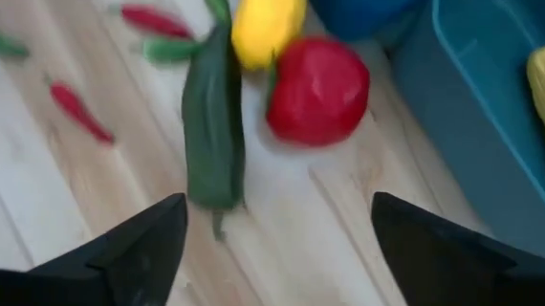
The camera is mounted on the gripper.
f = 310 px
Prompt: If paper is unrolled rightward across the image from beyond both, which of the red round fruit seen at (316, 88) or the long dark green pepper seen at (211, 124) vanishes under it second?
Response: the red round fruit

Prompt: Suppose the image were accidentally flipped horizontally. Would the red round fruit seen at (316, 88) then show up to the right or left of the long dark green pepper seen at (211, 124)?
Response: left

